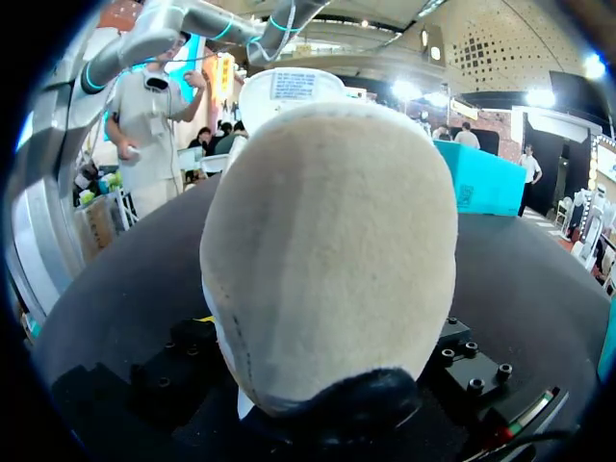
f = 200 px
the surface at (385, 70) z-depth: 148.1 in
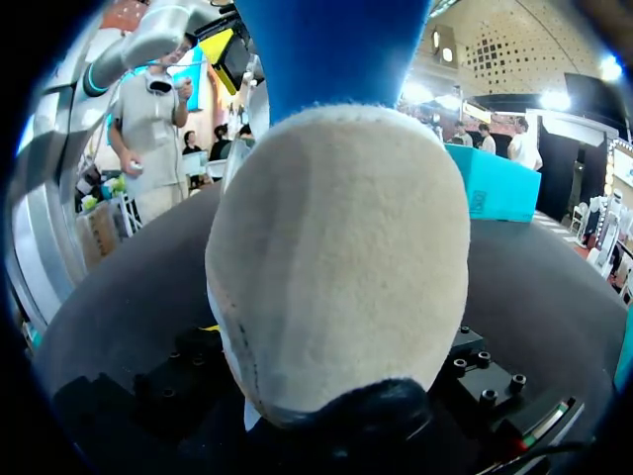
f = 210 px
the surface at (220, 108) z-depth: 130.8 in
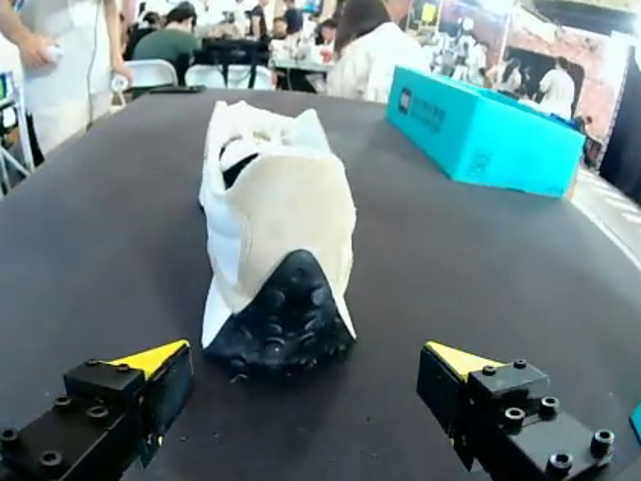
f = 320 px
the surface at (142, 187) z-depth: 12.7 in
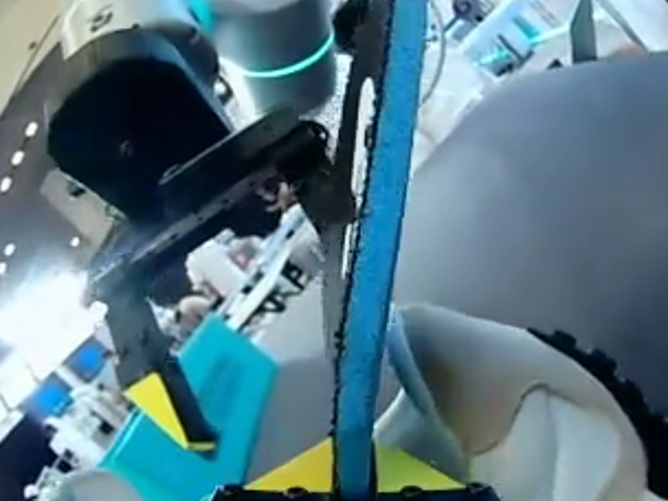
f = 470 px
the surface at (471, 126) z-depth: 31.6 in
